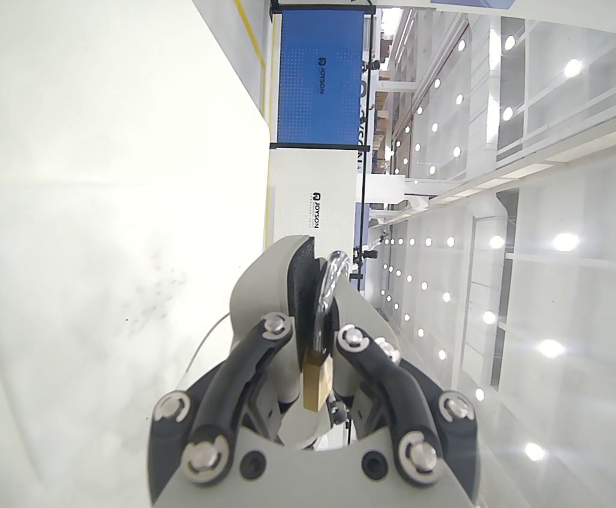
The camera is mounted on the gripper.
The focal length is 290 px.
From the lens, the small brass padlock near column 317, row 385 is about 0.4 feet away.
Comparing the spot at pixel column 567, row 49 with the spot at pixel column 455, row 361, the object at greater depth is the spot at pixel column 455, row 361.
The scene depth at the spot at pixel column 543, row 487 is 10.4 feet.
From the viewpoint of this photo, the spot at pixel column 447, row 99 is 16.7 feet away.
The spot at pixel column 101, row 363 has a depth from the camera of 0.8 feet.
The straight-line distance between the spot at pixel column 543, row 487 and the small brass padlock near column 317, row 385 is 17.0 feet.
